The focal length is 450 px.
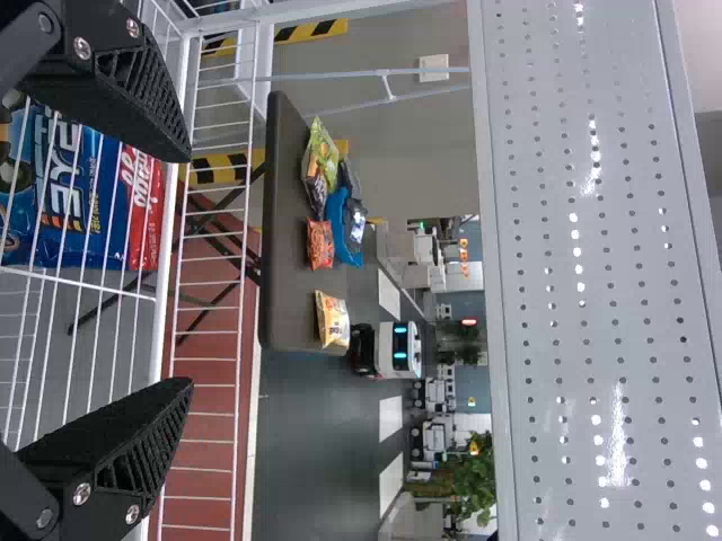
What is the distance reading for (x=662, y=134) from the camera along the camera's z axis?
0.41 m

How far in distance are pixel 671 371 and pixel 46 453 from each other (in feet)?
1.37

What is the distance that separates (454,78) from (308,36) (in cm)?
72.9

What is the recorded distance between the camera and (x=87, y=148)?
0.44 m

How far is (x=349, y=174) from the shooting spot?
1.76 m

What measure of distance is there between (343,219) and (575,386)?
1345 mm

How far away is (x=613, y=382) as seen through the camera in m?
0.37

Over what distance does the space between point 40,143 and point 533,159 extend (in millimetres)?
469

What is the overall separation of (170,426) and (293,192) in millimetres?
1280

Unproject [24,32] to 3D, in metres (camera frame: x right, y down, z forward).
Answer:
(-0.070, -0.048, 0.090)

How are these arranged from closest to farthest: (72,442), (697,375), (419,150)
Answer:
(72,442) < (697,375) < (419,150)

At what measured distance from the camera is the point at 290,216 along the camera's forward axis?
1.34m

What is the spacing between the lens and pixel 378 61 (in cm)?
189.8

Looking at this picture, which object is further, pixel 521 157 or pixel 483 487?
pixel 483 487

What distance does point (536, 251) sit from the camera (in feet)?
1.33

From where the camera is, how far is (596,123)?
0.42 m

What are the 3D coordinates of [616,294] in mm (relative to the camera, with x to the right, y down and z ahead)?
(218, 23, 384)

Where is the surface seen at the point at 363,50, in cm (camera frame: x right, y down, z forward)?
(-1.0, -95.3, 192.8)

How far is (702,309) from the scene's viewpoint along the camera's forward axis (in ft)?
1.21

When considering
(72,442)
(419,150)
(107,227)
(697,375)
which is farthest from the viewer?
(419,150)

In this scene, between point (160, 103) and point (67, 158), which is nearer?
point (160, 103)

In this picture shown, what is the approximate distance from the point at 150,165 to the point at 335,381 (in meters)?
3.92

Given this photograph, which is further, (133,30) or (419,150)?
(419,150)
